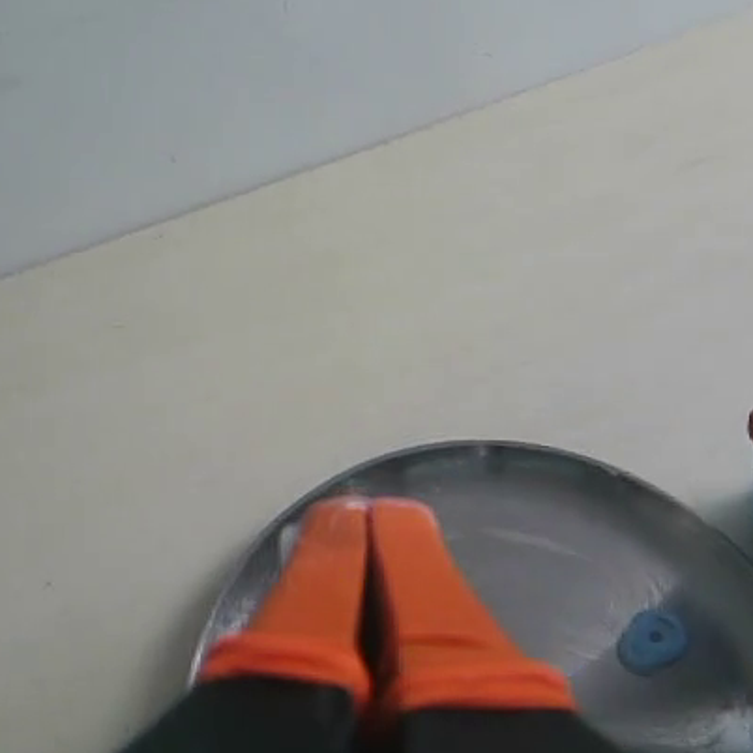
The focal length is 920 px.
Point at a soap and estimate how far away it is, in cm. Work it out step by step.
Location: (650, 635)
Edges: (620, 659), (680, 623)
Size in pixels = √((680 − 620)² + (659 − 623)²) = 70 px
Actual size ≈ 3.0 cm
Depth = focal length × actual size ÷ size in pixels = 920 × 3.0 ÷ 70 = 39.4 cm
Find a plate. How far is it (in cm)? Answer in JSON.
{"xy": [557, 531], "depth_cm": 43.6}
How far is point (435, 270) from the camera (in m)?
0.570
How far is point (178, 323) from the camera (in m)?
0.545
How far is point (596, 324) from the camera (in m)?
0.531
